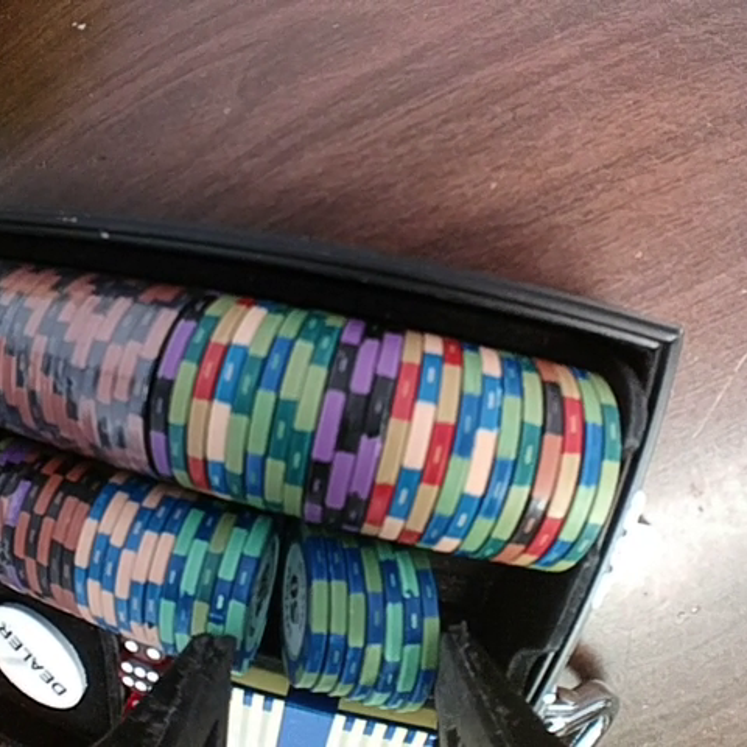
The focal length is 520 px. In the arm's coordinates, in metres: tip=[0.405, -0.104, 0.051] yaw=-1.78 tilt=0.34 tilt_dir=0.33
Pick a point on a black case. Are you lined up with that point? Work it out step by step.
Black case: pixel (523, 615)
Spot straight below the gripper: (331, 656)
Offset right in the picture: about 0.039 m
Offset up in the picture: about 0.003 m
Picture right, in the arm's axes = (cos(yaw), sin(yaw)) = (cos(-1.78), sin(-1.78)) = (-0.208, -0.978)
Picture up, in the arm's axes = (-sin(yaw), cos(yaw)) = (0.978, -0.208)
Move = offset right * picture right + offset up * picture up = 0.039 * (-0.208, -0.978) + 0.003 * (0.978, -0.208) = (-0.005, -0.039) m
Goal = tip + move = (0.405, -0.104) + (-0.005, -0.039) = (0.400, -0.143) m
Distance to move = sqrt((-0.005)^2 + (-0.039)^2) = 0.039 m
Lined up (within 0.02 m)? 0.039 >= 0.02, so no
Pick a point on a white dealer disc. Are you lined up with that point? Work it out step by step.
White dealer disc: pixel (33, 654)
Spot straight below the gripper: (331, 656)
Offset right in the picture: about -0.116 m
Offset up in the picture: about -0.051 m
Picture right, in the arm's axes = (cos(yaw), sin(yaw)) = (cos(-1.78), sin(-1.78)) = (-0.208, -0.978)
Picture up, in the arm's axes = (-sin(yaw), cos(yaw)) = (0.978, -0.208)
Move = offset right * picture right + offset up * picture up = -0.116 * (-0.208, -0.978) + (-0.051) * (0.978, -0.208) = (-0.026, 0.124) m
Goal = tip + move = (0.405, -0.104) + (-0.026, 0.124) = (0.379, 0.020) m
Distance to move = sqrt((-0.026)^2 + 0.124^2) = 0.127 m
Lined up (within 0.02 m)? 0.127 >= 0.02, so no
